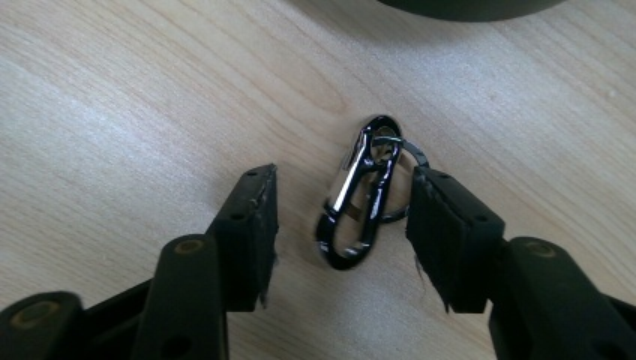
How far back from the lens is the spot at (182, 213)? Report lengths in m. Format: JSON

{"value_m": 0.106}

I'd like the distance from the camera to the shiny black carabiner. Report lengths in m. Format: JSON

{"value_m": 0.110}

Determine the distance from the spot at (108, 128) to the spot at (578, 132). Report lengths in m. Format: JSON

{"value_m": 0.155}

